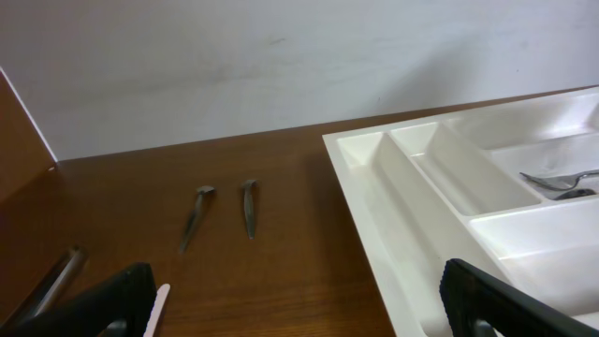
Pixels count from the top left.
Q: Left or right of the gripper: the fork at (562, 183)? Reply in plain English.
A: Looks like right.
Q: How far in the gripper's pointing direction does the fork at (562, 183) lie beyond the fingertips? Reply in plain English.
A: Roughly 24.4 cm.
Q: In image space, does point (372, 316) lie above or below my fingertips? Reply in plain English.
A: Point (372, 316) appears below the fingertips in the frame.
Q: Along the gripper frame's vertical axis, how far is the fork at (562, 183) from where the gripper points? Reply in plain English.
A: Shift 10.0 cm down.
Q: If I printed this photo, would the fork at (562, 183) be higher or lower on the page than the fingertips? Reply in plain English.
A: In the photo, the fork at (562, 183) appears higher than the fingertips.
